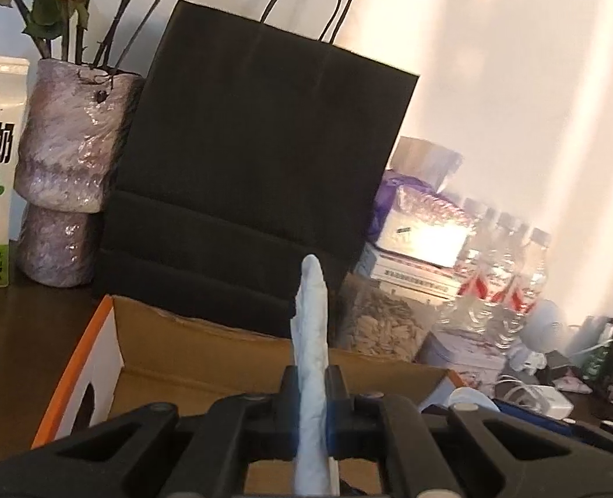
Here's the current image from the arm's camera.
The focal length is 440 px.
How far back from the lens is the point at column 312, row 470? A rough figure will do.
Close to 4 inches.

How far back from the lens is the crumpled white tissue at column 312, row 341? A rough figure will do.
Close to 5 inches.

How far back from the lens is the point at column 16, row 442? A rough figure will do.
Close to 9 inches.

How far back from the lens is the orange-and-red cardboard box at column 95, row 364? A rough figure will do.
Close to 11 inches.

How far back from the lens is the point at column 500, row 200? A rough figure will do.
Close to 23 inches.

